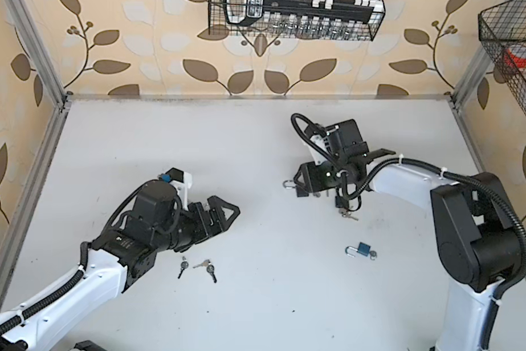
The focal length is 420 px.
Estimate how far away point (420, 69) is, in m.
1.198
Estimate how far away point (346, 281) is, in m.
0.899
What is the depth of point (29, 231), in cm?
97.6
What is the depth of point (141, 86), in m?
1.247
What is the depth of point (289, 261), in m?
0.913
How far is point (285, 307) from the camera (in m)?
0.855
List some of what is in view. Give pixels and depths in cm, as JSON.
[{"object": "black tool set in basket", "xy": [247, 0], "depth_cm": 86.0}, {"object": "red object in basket", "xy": [516, 55], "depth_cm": 88.8}, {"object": "blue padlock", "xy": [361, 250], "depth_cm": 92.9}]
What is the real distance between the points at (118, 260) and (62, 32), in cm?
74.0
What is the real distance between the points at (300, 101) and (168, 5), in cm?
46.2
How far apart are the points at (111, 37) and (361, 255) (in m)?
0.825
